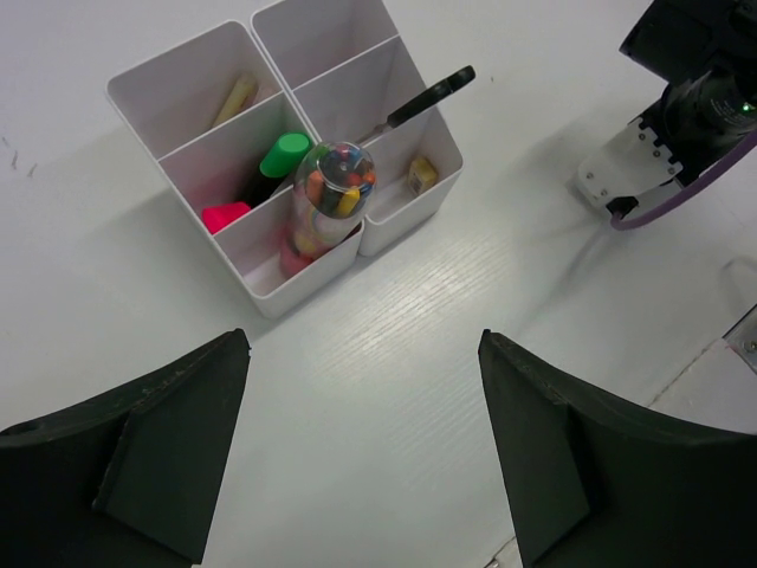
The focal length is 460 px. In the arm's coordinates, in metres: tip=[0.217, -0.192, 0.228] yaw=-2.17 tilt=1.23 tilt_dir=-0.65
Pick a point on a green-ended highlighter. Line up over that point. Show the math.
Green-ended highlighter: pixel (282, 156)
Where the gripper would land: (337, 409)
Gap right in the picture ≈ -0.044 m
Gap up in the picture ≈ 0.151 m
Picture right, in the arm's axes = (cos(yaw), sin(yaw)) = (cos(-2.17), sin(-2.17)) = (-0.564, -0.826)
Picture up, in the arm's axes = (-sin(yaw), cos(yaw)) = (0.826, -0.564)
Move = gap right × picture right + gap up × picture up = -0.044 × (-0.564, -0.826) + 0.151 × (0.826, -0.564) = (0.150, -0.049) m
New position = tip + move = (0.217, -0.192) + (0.150, -0.049) = (0.367, -0.241) m
Distance to move = √(0.150² + (-0.049)²) = 0.158 m
Already lined up (within 0.02 m)? 0.158 ≥ 0.02, so no
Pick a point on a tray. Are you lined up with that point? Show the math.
Tray: pixel (310, 36)
Where the gripper would land: (337, 409)
Gap right in the picture ≈ -0.030 m
Gap up in the picture ≈ 0.255 m
Picture right, in the arm's axes = (cos(yaw), sin(yaw)) = (cos(-2.17), sin(-2.17)) = (-0.564, -0.826)
Picture up, in the arm's axes = (-sin(yaw), cos(yaw)) = (0.826, -0.564)
Move = gap right × picture right + gap up × picture up = -0.030 × (-0.564, -0.826) + 0.255 × (0.826, -0.564) = (0.228, -0.119) m
New position = tip + move = (0.217, -0.192) + (0.228, -0.119) = (0.445, -0.311) m
Distance to move = √(0.228² + (-0.119)²) = 0.257 m
Lined up (within 0.02 m)? 0.257 ≥ 0.02, so no
